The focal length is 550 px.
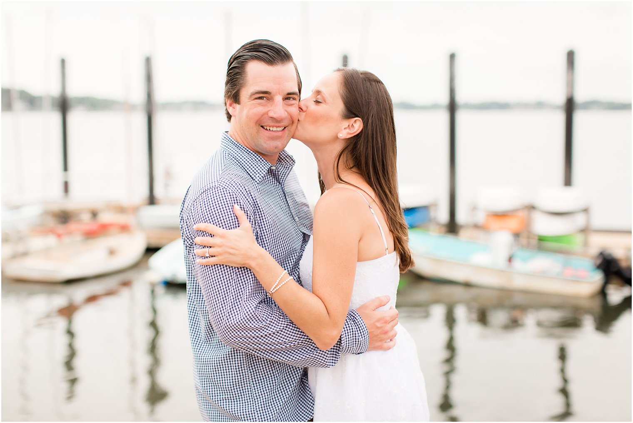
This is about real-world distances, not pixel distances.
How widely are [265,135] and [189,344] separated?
4.52 metres

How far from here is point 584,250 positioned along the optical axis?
26.5ft

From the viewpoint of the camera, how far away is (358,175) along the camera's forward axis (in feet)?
5.32

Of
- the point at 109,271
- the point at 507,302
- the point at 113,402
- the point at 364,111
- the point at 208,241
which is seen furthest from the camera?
the point at 109,271

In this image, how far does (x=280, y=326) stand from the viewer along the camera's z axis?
1.36m

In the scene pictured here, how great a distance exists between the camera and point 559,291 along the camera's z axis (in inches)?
282

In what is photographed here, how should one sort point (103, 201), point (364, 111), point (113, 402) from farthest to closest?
point (103, 201)
point (113, 402)
point (364, 111)

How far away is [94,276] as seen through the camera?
8.12m

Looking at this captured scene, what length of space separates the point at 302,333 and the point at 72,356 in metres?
4.62

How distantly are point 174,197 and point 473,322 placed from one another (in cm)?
746

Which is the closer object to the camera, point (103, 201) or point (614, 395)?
point (614, 395)

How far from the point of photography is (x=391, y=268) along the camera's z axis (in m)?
1.62

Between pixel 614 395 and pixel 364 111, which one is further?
pixel 614 395

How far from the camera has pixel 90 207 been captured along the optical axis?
34.3 feet

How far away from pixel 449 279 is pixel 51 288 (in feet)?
18.1

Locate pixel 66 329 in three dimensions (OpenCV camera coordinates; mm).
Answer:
(-2711, 1278, 5977)

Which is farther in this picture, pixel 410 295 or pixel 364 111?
pixel 410 295

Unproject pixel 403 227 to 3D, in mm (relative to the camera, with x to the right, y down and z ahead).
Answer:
(267, 50, 1689)

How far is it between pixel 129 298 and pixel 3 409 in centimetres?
294

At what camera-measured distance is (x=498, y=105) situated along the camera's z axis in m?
32.7

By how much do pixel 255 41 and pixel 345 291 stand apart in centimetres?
75

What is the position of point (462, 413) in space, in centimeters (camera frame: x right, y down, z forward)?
(112, 155, 424)

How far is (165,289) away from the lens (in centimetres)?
761
